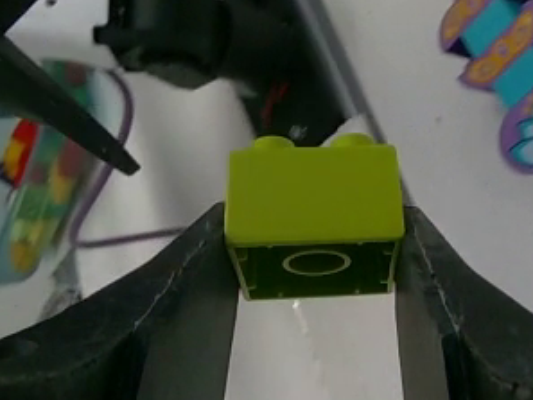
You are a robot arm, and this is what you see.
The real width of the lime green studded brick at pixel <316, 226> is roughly 3.1 cm.
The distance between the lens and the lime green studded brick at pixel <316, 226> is 12.4 cm.
